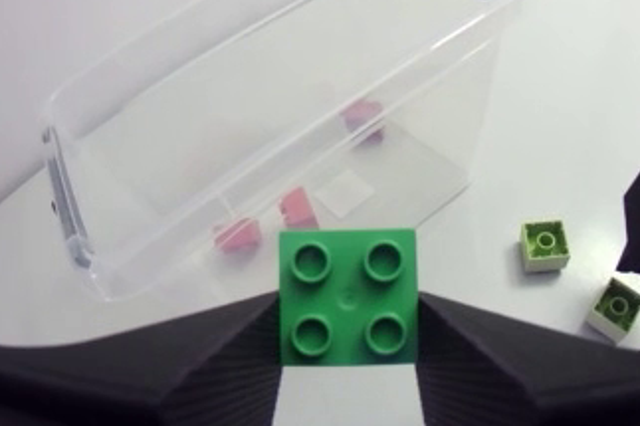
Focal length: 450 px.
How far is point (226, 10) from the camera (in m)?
0.307
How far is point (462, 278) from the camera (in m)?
0.315
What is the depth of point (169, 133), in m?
0.324
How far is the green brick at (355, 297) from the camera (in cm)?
10.5
